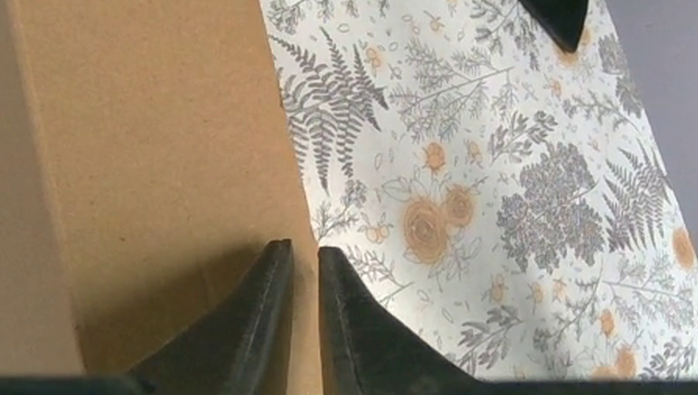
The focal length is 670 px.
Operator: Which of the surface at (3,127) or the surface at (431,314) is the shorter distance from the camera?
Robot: surface at (3,127)
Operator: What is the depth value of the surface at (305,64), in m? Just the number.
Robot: 0.416
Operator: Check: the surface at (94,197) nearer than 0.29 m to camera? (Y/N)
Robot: Y
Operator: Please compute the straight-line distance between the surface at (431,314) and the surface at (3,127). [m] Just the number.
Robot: 0.342
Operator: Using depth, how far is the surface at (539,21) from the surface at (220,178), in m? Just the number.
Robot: 0.524
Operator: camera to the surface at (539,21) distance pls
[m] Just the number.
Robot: 0.605
